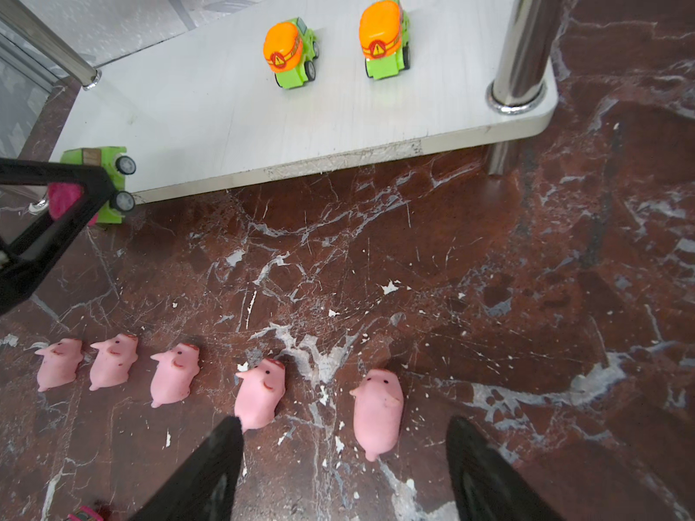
Input: Is the gripper lined up with the pink pig at <378, 395> to within 0.042 m? (yes/no)
Output: No
Input: Along the tool's pointing axis, how far past the tip is the pink pig at <378, 395>, in meters?
Output: 0.067 m
Input: By how much should the gripper move forward to bring its tips level with the pale-pink pig at <118, 350>, in meters?
Output: 0.152 m
Input: How far should you strafe to line up with the pale-pink pig at <118, 350>, in meters?
Output: 0.206 m to the left
